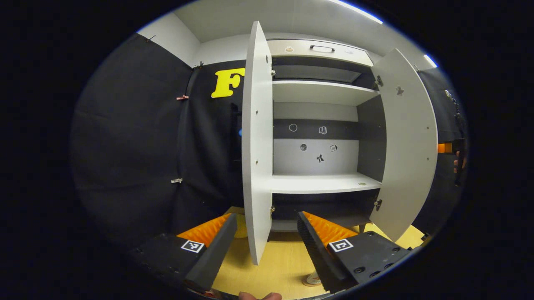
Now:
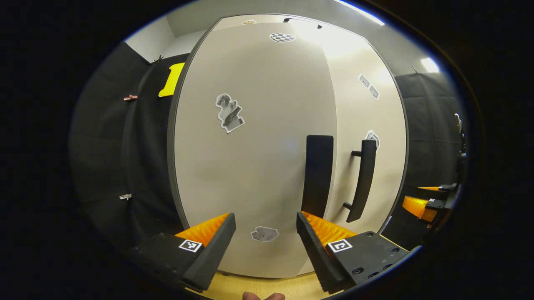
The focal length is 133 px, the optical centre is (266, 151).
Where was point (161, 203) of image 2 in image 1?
[212, 186]
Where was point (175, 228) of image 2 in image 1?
[219, 209]
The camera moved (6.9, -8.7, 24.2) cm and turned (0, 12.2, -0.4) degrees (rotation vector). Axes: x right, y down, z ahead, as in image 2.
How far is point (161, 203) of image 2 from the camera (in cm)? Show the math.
Match in image 1: (212, 186)
Lens distortion: too large to triangulate
Depth by eye ≈ 62.6 cm
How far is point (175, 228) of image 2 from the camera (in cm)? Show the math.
Match in image 1: (219, 209)
Lens distortion: too large to triangulate
Depth by eye ≈ 65.3 cm
